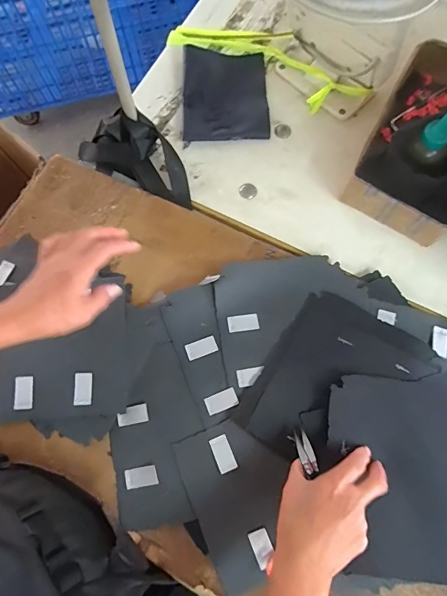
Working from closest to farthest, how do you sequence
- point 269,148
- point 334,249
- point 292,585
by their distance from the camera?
point 292,585
point 334,249
point 269,148

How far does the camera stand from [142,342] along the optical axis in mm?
475

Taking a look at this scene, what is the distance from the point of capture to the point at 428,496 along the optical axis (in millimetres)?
429

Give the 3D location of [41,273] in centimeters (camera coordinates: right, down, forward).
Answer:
(-17.7, -2.4, 37.6)

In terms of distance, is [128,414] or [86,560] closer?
[86,560]

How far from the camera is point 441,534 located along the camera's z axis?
42.3cm

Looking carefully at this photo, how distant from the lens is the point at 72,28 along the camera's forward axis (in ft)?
4.416

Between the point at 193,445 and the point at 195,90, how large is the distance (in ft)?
1.668

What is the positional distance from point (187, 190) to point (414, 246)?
1.065 feet

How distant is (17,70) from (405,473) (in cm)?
187.6

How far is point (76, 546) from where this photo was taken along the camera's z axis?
34.9 centimetres

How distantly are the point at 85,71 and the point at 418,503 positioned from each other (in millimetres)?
1702

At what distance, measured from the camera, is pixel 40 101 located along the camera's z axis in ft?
5.051

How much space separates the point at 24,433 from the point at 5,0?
4.591ft

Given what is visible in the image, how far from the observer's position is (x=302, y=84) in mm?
610

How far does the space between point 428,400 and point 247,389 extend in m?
0.204

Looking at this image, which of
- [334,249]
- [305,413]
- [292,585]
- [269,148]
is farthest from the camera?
[269,148]

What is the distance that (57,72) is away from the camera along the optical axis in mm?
1462

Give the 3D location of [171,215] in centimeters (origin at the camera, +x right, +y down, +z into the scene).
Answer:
(-7.4, -11.7, 54.7)

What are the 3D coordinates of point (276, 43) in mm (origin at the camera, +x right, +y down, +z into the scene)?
(87, -417, 635)

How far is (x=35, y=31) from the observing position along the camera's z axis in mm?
1315

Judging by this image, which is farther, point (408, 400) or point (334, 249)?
point (334, 249)

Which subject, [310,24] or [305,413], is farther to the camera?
[310,24]
